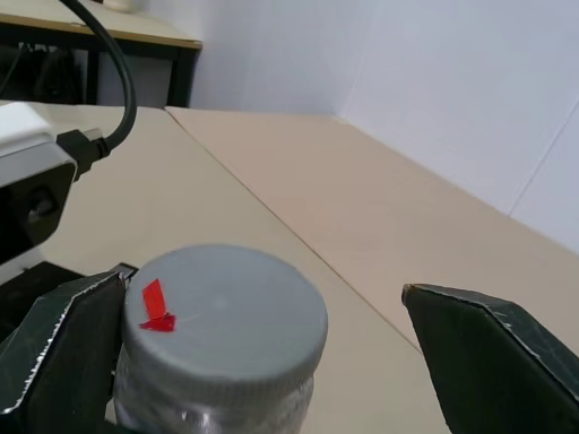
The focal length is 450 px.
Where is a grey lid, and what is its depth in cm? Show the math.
Pixel: (247, 340)
Opposite edges: (125, 318), (326, 331)
Span in pixels = √((326 - 125)² + (331 - 318)²) = 201 px
Actual span ≈ 4.4 cm
Depth = focal length · actual span / span in pixels = 450 · 4.4 / 201 = 9.9 cm
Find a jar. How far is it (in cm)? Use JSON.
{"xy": [219, 387], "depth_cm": 8.6}
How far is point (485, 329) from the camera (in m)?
0.073
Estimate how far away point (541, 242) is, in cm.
60.1
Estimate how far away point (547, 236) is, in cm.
61.5
